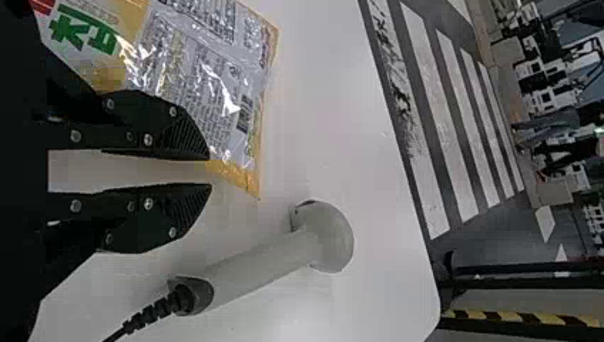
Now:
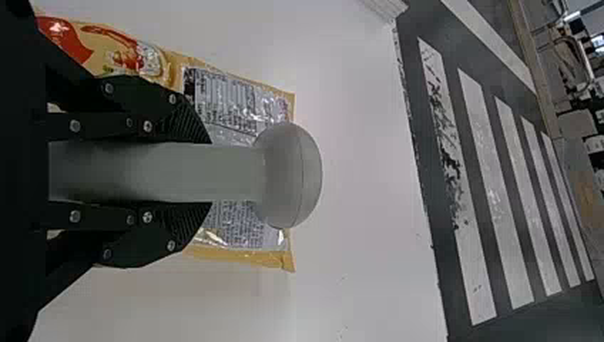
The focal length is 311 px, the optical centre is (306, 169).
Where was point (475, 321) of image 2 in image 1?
[432, 235]
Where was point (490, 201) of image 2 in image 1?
[439, 130]
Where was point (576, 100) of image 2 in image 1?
[506, 29]
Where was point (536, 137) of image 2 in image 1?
[474, 67]
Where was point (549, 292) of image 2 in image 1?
[490, 204]
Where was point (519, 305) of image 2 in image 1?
[467, 218]
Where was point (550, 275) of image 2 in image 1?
[491, 190]
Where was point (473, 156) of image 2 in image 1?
[421, 89]
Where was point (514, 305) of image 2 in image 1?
[464, 219]
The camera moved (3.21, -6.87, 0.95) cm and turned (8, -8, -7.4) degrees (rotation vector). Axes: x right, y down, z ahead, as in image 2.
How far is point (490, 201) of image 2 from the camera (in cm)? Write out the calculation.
Same point in image 1: (439, 130)
Lens distortion: small
Corrected for the turn = (439, 130) rotated by (-8, 8, 7.4) degrees = (495, 194)
Shift in y = 194 - 201 = -7 px, too small to triangulate
Depth by eye: about 273.5 cm
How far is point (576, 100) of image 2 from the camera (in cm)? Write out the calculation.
Same point in image 1: (506, 29)
Lens distortion: small
Corrected for the turn = (506, 29) rotated by (-8, 8, 7.4) degrees = (577, 97)
Shift in y = 97 - 100 = -3 px, too small to triangulate
Depth by eye: about 558.5 cm
